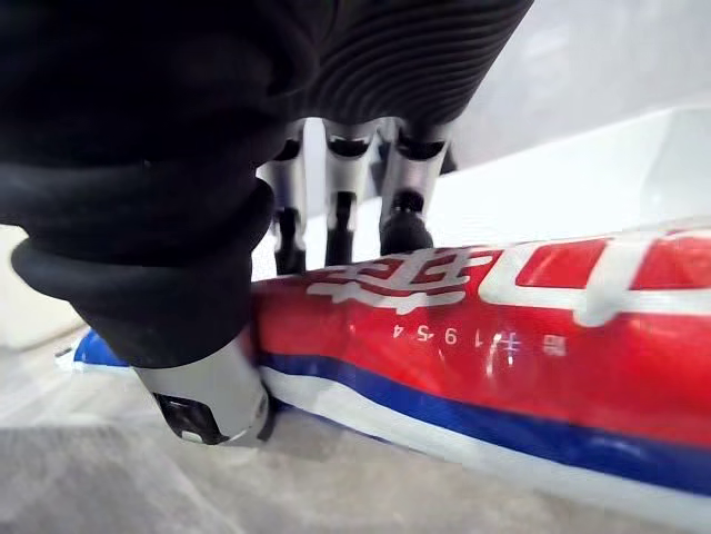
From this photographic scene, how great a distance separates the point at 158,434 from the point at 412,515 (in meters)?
0.104

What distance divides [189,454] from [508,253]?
0.128 metres

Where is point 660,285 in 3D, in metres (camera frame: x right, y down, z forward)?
(0.057, 0.001, 0.061)

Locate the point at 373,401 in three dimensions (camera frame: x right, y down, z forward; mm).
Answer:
(7, 30, 84)

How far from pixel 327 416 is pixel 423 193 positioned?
82mm

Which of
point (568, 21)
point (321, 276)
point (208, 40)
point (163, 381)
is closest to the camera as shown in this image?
point (208, 40)

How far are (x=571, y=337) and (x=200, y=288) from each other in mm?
75

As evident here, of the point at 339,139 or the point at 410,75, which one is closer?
the point at 410,75

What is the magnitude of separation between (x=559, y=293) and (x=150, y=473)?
0.490 feet

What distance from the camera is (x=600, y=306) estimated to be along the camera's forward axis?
2.56 inches

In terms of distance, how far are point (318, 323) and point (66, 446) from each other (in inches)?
5.50

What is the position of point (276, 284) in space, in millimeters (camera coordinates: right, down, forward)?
(-24, 2, 112)

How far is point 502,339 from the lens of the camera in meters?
0.072

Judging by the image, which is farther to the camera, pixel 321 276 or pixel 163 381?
pixel 321 276

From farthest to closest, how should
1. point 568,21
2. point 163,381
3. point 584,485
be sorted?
point 568,21 > point 163,381 > point 584,485

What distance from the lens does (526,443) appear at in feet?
0.223

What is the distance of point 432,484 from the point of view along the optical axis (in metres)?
0.087

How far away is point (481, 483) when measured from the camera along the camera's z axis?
8.3 cm

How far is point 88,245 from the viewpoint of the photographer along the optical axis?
6.1cm

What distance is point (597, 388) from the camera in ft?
0.200

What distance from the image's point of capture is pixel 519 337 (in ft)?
0.231

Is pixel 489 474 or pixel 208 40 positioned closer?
pixel 208 40

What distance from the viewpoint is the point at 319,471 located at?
0.101m
